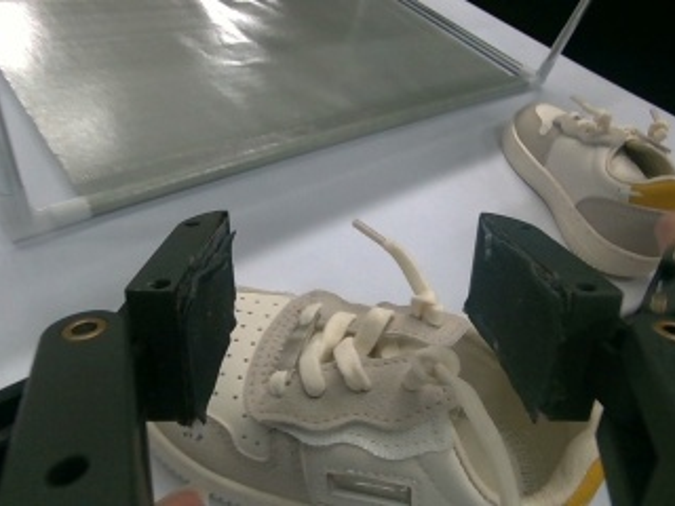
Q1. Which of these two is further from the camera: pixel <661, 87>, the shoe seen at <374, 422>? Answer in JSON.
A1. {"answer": "pixel <661, 87>"}

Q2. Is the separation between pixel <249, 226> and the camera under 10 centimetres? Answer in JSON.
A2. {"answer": false}

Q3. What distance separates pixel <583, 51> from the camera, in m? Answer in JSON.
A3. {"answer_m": 0.670}

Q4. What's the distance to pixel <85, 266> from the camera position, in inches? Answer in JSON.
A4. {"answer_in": 8.1}

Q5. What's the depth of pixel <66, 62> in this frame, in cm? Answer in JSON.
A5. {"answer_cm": 30.4}

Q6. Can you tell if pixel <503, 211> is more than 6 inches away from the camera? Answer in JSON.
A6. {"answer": true}

